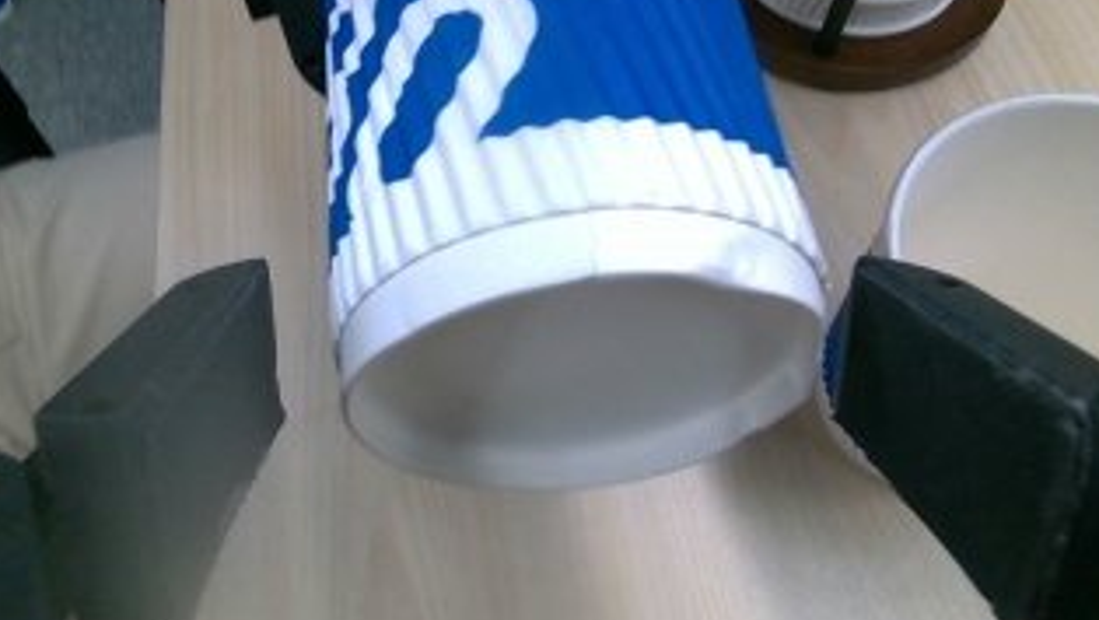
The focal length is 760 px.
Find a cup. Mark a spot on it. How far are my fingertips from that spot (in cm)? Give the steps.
Where the fingertips would meet: pixel (548, 298), depth ≈ 11.2 cm
Cup: pixel (579, 264), depth ≈ 7.9 cm
Forward = object depth - fingertip depth = 7.9 - 11.2 = -3.3 cm
Right of the fingertips ≈ 0.1 cm
Down from the fingertips ≈ -0.5 cm
Total distance = sqrt(forward^2 + right^2 + down^2) = sqrt((-3.3)^2 + 0.1^2 + (-0.5)^2) = 3.3 cm
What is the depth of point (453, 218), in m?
0.09
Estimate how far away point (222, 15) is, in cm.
31.5
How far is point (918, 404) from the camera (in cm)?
8.1
